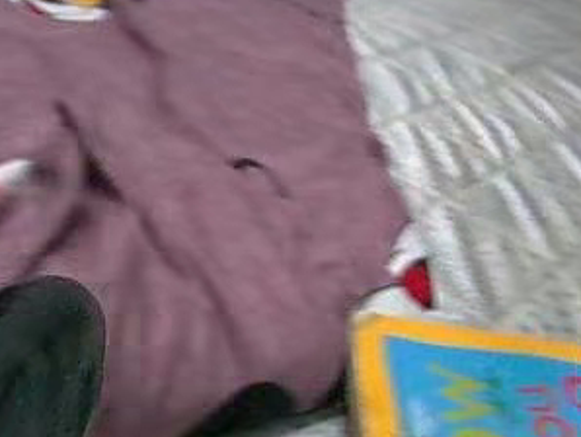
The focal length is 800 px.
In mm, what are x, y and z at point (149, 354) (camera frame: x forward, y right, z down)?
(289, -52, 50)

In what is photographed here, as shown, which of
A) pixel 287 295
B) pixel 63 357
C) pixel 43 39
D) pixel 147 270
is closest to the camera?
pixel 63 357

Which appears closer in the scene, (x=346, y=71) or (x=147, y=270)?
(x=147, y=270)

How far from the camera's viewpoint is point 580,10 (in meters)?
1.040

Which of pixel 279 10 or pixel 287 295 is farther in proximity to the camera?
pixel 279 10

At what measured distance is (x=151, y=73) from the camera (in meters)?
0.570

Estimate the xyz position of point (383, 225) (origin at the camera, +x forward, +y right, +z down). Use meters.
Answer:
(0.442, 0.051, 0.004)

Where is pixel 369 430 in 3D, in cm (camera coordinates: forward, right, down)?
(32.9, 3.3, 9.0)

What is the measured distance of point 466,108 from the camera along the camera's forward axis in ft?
2.274

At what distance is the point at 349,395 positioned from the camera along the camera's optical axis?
354 mm

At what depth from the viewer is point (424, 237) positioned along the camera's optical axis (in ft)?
1.659

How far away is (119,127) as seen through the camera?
1.278ft

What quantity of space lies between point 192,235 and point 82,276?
0.261 feet

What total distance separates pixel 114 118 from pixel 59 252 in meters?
0.120

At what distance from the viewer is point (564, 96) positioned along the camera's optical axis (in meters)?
0.763

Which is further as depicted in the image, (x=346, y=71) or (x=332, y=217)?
(x=346, y=71)

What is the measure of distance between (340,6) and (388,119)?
225 mm

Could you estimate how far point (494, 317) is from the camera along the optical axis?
0.449 metres

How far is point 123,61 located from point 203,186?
0.235 metres

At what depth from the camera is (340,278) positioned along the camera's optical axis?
389mm

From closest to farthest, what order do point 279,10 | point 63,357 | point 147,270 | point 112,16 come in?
point 63,357
point 147,270
point 112,16
point 279,10

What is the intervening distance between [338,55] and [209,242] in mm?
379

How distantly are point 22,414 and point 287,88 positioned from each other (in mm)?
524
